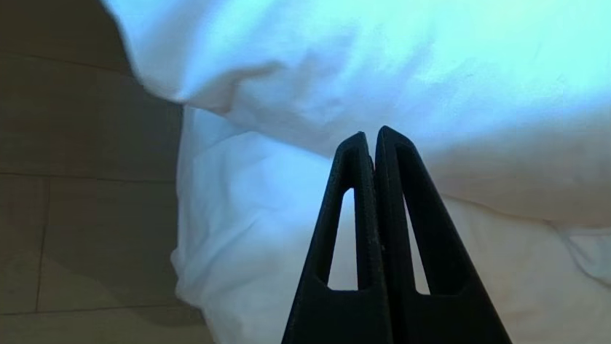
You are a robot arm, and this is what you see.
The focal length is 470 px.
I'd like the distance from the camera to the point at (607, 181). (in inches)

From the lens, the point at (607, 181) is about 9.3 inches away.

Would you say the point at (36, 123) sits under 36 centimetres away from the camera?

No

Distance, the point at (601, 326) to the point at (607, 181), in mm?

The point at (601, 326) and the point at (607, 181) are 193 millimetres apart.

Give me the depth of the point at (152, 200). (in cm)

The point at (152, 200) has a depth from the camera of 77.9 centimetres.

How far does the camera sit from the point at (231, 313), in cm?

In camera coordinates, the point at (231, 313) has a depth of 28.2 centimetres.

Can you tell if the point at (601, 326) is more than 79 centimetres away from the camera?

No

